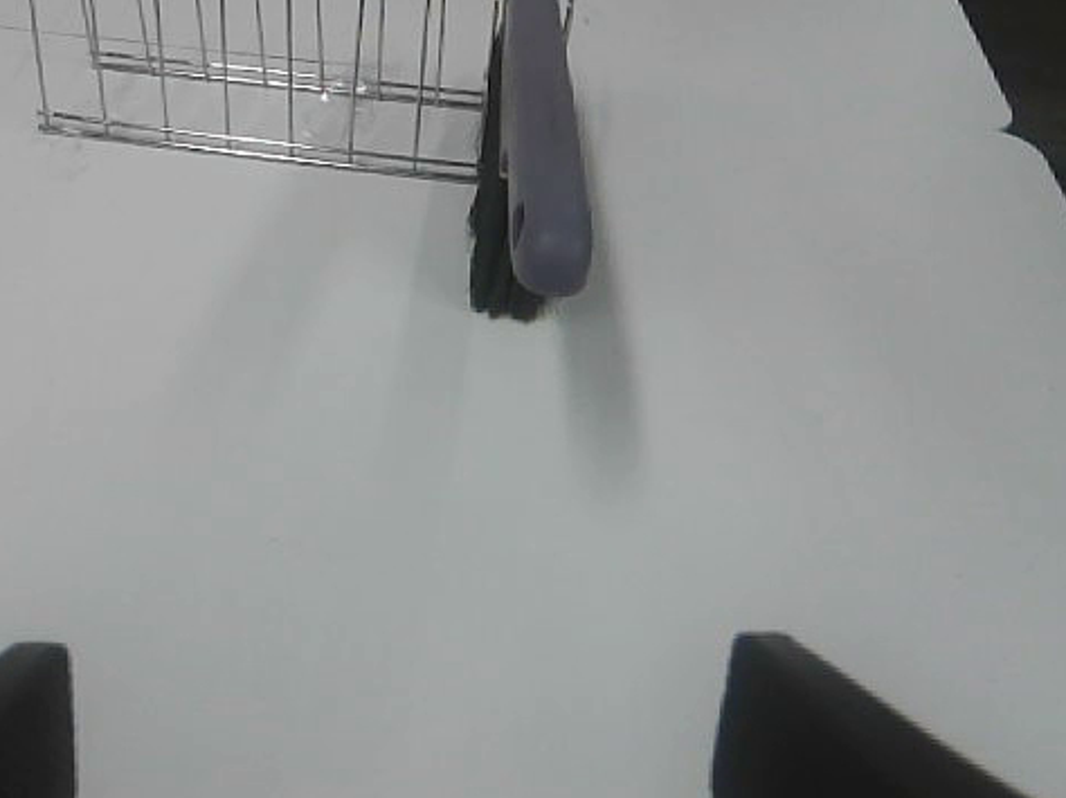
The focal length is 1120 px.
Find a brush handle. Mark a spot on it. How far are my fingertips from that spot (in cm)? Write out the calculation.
Where the fingertips would meet: at (393, 716), depth ≈ 12.0 cm
Brush handle: at (549, 225), depth ≈ 39.5 cm
Forward = object depth - fingertip depth = 39.5 - 12.0 = 27.5 cm
Right of the fingertips ≈ 5.5 cm
Down from the fingertips ≈ -10.1 cm
Distance = √(forward² + right² + down²) = √(27.5² + 5.5² + (-10.1)²) = 29.8 cm
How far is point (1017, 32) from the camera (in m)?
2.222
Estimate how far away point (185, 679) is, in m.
0.412
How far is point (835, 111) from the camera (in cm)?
71.8
